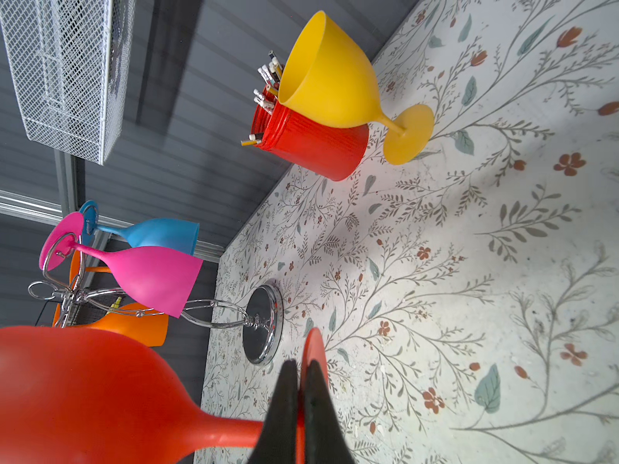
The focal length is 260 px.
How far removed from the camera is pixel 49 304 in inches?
26.55

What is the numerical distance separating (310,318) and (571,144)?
1.140 feet

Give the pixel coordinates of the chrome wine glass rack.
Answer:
(263, 321)

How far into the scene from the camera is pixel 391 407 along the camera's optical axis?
0.875 ft

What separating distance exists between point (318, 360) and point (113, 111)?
52.3cm

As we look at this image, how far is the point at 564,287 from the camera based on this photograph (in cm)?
18.4

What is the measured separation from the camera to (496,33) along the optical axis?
0.269 m

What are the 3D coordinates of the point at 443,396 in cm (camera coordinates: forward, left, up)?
(23.1, -11.5, -13.3)

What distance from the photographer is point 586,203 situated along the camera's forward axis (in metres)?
0.185

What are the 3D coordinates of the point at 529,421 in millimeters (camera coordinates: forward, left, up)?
(183, -149, -120)

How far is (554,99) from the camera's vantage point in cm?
21.4

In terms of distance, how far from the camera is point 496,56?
0.864ft

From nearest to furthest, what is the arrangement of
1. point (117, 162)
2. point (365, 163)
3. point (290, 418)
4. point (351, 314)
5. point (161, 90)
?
point (290, 418) < point (351, 314) < point (365, 163) < point (161, 90) < point (117, 162)

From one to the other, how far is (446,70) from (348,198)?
19.4 centimetres

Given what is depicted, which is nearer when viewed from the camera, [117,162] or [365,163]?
[365,163]

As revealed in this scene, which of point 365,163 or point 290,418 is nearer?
point 290,418

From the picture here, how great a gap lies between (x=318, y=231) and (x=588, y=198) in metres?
0.327

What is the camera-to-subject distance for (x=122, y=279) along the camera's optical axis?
33.2cm
